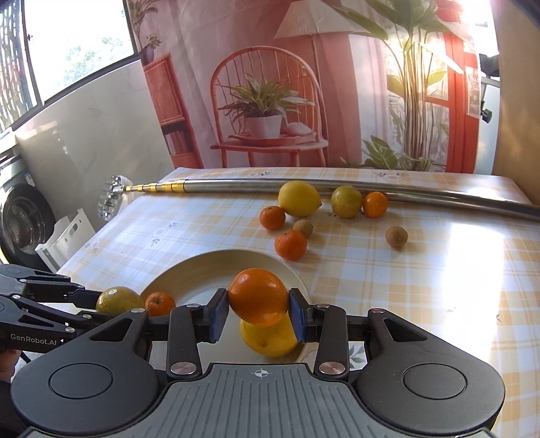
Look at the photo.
(1) Estimate the yellow fruit at (299, 198)'s real width, not how big it looks in the image. Report lengths in millimeters. Number only.
Solution: 59
(2) In three-dimensional space, how far apart are the yellow fruit at (299, 198) and the green fruit at (117, 300)? Report lengths in millimeters. Number only.
Solution: 270
